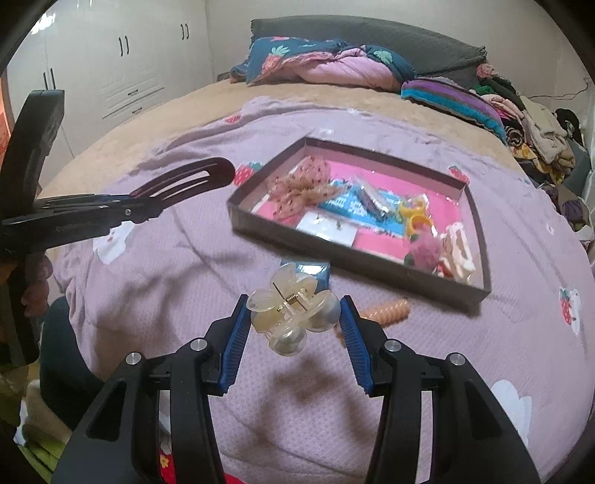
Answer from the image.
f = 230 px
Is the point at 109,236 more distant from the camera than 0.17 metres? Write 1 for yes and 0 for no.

1

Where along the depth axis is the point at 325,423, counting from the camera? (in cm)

Approximately 13.6 centimetres

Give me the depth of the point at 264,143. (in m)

Approximately 0.423 metres

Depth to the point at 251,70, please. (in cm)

Approximately 107.6 centimetres

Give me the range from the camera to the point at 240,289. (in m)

Approximately 0.219 metres

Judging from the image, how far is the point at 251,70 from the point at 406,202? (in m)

Approximately 1.342 metres

